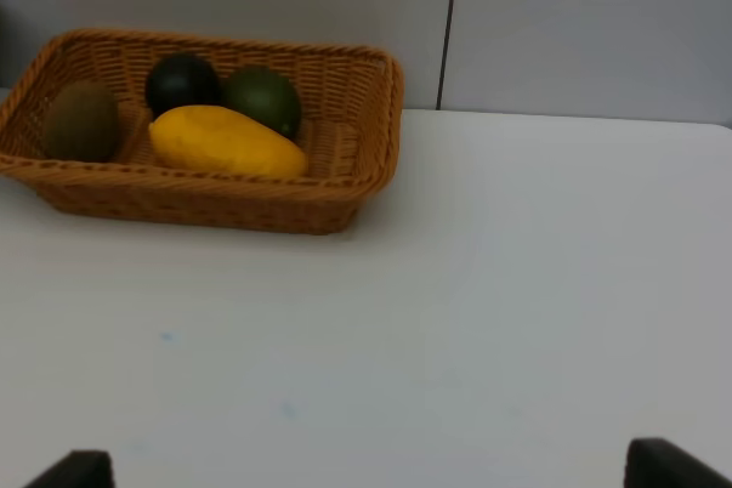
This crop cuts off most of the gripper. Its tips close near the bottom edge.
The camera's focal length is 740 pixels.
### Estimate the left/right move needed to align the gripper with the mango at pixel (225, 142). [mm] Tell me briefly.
79 mm left, roughly.

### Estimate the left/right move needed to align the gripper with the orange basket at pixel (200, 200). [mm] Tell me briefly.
97 mm left, roughly.

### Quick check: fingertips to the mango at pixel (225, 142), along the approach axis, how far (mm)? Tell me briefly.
Approximately 439 mm.

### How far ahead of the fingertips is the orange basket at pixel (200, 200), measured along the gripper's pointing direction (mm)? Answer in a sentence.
That'd be 419 mm.

